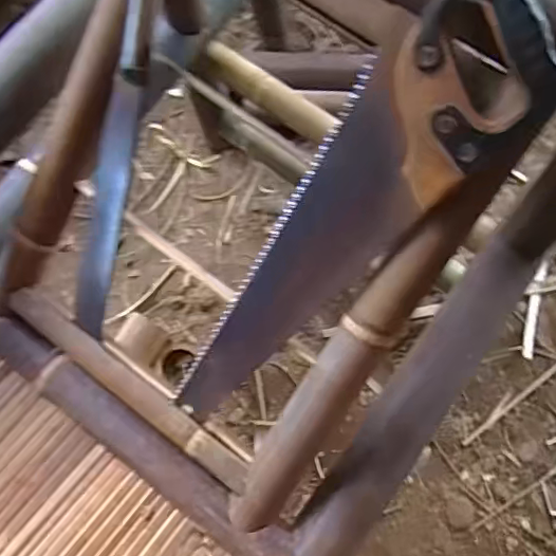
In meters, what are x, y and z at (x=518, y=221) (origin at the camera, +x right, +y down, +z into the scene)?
(0.261, -0.061, 0.656)

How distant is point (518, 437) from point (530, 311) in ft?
0.670

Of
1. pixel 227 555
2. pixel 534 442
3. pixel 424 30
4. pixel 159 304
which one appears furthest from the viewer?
pixel 159 304

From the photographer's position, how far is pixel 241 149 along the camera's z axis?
1060 millimetres

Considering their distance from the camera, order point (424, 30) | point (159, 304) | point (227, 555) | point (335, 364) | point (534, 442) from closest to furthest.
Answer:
point (424, 30), point (335, 364), point (227, 555), point (534, 442), point (159, 304)

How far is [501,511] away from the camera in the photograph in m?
0.909

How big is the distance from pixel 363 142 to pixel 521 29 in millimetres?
139

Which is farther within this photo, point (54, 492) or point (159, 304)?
point (159, 304)

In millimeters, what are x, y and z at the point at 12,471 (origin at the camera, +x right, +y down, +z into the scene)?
(-288, 211, 665)

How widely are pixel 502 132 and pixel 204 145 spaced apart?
74.2 cm

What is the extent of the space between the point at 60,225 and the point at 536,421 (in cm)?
75.9

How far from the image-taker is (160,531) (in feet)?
2.080

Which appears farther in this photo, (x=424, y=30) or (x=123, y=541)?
(x=123, y=541)

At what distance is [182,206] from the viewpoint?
3.584ft

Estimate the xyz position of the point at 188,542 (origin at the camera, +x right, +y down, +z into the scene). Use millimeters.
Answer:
(-93, 276, 630)

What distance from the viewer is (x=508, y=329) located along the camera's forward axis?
0.987 metres

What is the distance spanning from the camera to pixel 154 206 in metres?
1.089

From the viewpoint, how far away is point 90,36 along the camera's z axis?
23.78 inches

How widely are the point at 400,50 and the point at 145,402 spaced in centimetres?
42.7

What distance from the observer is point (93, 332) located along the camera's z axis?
669mm

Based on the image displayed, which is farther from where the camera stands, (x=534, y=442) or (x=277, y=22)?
(x=277, y=22)

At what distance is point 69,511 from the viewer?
0.649 meters

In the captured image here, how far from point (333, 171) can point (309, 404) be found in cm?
21.6
